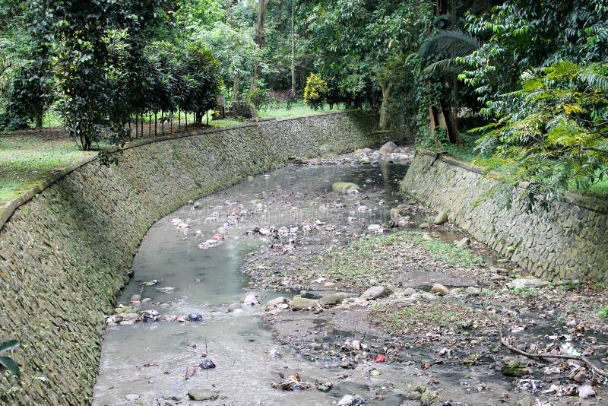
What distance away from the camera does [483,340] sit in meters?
6.95

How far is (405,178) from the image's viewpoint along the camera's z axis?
19.4m

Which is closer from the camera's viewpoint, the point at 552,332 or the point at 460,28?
the point at 552,332

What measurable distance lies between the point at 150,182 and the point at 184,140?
3843 millimetres

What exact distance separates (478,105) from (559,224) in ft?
39.0

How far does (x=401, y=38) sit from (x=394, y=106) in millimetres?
12632

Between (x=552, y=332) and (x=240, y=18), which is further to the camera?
(x=240, y=18)

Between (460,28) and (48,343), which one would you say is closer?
(48,343)

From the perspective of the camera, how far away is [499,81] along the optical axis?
12938 mm

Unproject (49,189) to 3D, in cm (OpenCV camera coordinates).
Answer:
(-405, -21, 938)

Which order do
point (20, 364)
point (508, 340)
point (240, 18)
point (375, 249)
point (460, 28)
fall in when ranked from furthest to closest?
point (240, 18) → point (460, 28) → point (375, 249) → point (508, 340) → point (20, 364)

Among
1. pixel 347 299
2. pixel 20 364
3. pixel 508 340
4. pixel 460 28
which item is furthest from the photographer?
pixel 460 28

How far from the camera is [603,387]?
5.53m

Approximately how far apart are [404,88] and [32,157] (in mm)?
20488

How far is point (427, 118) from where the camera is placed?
63.2ft

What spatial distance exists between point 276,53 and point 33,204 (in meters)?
31.2

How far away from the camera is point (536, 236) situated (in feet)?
32.8

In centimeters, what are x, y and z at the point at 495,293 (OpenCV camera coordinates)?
(277, 131, 854)

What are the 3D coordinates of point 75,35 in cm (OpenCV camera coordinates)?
(-359, -263, 928)

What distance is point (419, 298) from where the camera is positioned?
8508 millimetres

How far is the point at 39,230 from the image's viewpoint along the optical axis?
7.76 metres

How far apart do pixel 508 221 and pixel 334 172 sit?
491 inches

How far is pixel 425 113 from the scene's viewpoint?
1919cm
